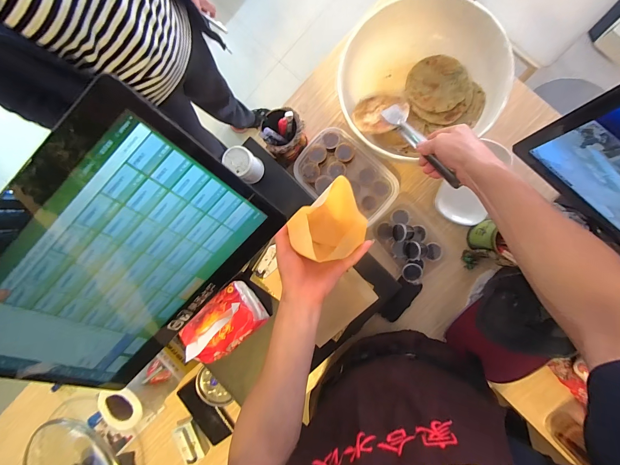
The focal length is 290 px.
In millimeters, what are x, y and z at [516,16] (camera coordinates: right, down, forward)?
(623, -652, 885)

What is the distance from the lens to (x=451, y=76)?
0.609 metres

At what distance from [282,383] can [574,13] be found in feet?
4.179

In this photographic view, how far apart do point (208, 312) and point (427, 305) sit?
0.449 metres

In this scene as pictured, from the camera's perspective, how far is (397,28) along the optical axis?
0.565 meters

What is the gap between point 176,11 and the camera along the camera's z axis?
0.644 meters

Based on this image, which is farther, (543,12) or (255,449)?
(543,12)

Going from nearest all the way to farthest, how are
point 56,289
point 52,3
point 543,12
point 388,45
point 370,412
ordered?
point 56,289 → point 370,412 → point 52,3 → point 388,45 → point 543,12

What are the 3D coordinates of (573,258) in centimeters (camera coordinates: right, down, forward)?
(28.1, 2.8, 31.3)

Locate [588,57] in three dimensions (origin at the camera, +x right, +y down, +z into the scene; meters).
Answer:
(1.083, -0.682, 1.140)

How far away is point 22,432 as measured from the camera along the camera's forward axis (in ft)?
2.468

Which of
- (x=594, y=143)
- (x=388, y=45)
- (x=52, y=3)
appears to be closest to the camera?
(x=594, y=143)

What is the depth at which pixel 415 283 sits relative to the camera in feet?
1.945

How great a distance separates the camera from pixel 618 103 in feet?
1.123

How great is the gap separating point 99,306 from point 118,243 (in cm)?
8.6

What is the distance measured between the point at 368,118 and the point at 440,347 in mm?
471

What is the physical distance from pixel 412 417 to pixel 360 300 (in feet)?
0.779

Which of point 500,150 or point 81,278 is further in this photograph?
point 500,150

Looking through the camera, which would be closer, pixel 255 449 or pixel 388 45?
pixel 255 449

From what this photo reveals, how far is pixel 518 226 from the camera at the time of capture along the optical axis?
36.2 cm

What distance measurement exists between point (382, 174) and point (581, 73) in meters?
1.204

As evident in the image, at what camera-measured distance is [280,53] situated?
1.375 m

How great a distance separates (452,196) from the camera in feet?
1.967
